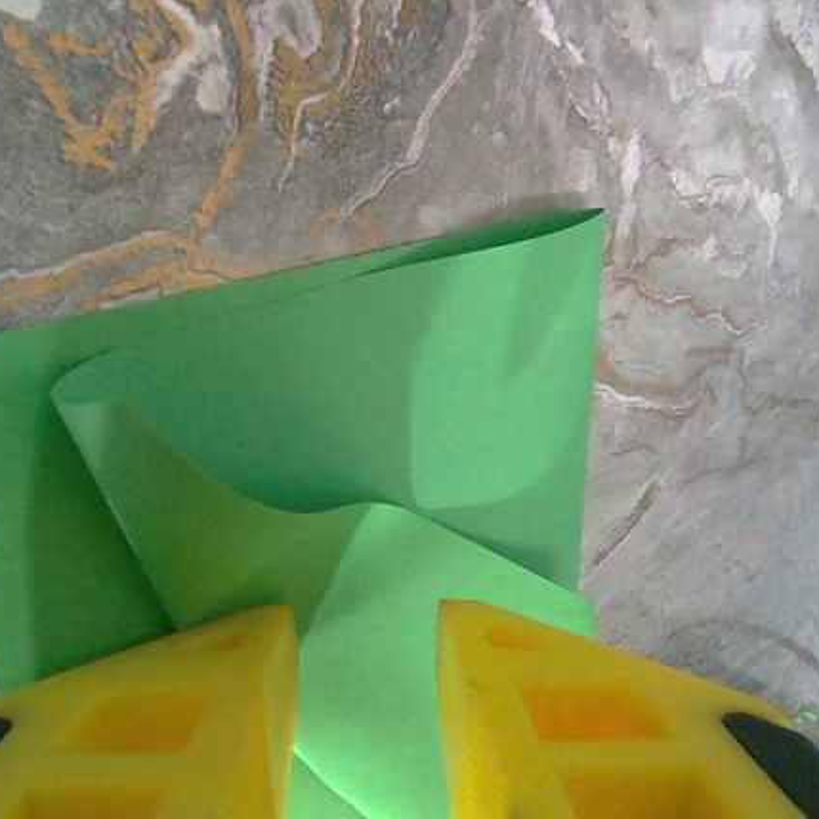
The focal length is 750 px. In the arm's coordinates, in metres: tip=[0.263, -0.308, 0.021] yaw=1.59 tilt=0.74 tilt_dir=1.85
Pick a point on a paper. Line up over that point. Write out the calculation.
Paper: pixel (359, 380)
Spot straight below the gripper: (341, 631)
Gap right in the picture ≈ 0.004 m
Gap up in the picture ≈ 0.033 m
Picture right, in the arm's axes = (cos(yaw), sin(yaw)) = (cos(1.59), sin(1.59)) = (-0.019, 1.000)
Picture up, in the arm's axes = (-sin(yaw), cos(yaw)) = (-1.000, -0.019)
Move = gap right × picture right + gap up × picture up = 0.004 × (-0.019, 1.000) + 0.033 × (-1.000, -0.019) = (-0.033, 0.003) m
Goal = tip + move = (0.263, -0.308) + (-0.033, 0.003) = (0.230, -0.305) m
Length of the move = √((-0.033)² + 0.003²) = 0.033 m
Lined up to begin with (within 0.02 m)? 0.033 ≥ 0.02, so no
